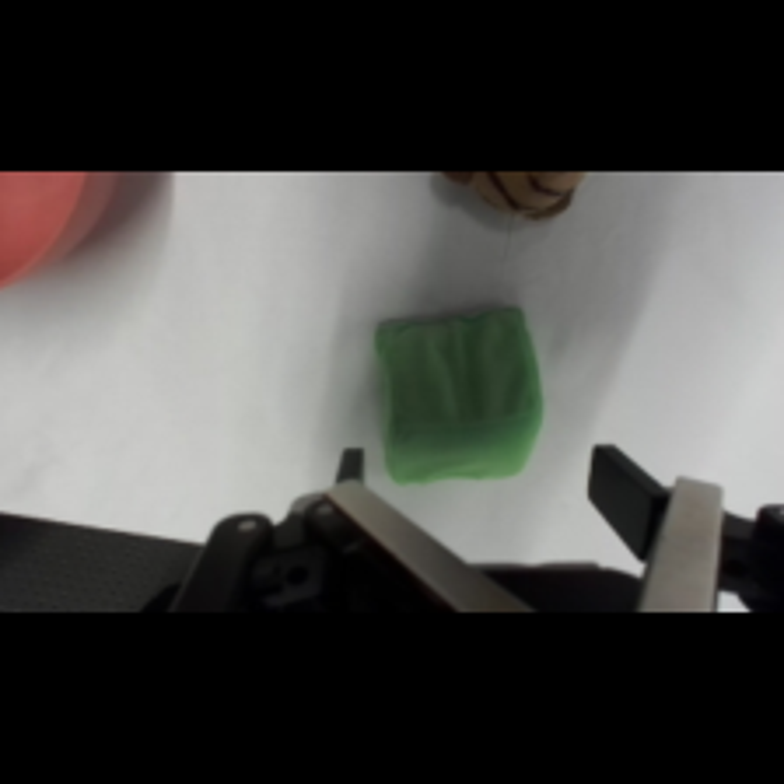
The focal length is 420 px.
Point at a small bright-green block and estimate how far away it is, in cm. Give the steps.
Location: (460, 397)
Edges: (385, 404), (542, 390)
Apparent size = sqrt((542 - 385)**2 + (404 - 390)**2) = 158 px
Physical size ~ 8.0 cm
Distance from the camera = focal length * physical size / apparent size = 420 * 8.0 / 158 = 21.3 cm
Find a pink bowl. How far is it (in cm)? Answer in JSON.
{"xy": [43, 215], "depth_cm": 20.2}
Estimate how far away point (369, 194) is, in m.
0.21
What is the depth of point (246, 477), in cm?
26.1
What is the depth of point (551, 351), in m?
0.24
